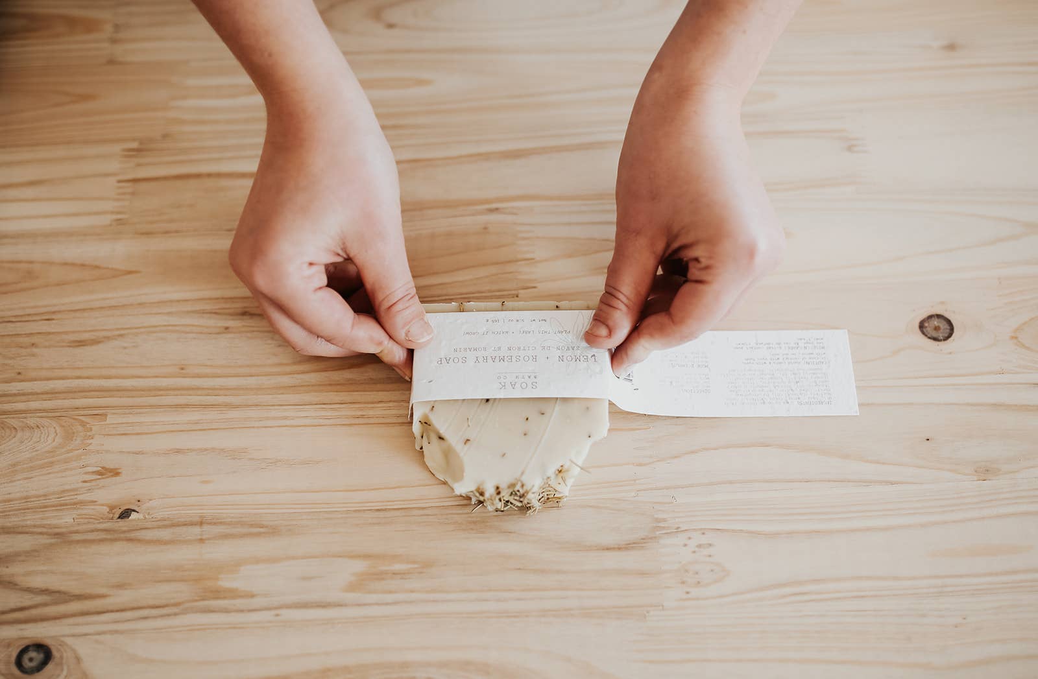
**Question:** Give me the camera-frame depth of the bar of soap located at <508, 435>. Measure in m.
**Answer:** 0.303 m

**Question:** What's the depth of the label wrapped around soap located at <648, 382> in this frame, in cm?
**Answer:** 32.5 cm

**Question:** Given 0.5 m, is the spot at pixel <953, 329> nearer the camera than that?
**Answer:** Yes

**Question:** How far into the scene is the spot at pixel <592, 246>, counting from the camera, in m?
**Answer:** 0.358 m

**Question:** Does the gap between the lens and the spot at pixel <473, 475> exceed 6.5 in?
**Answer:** Yes

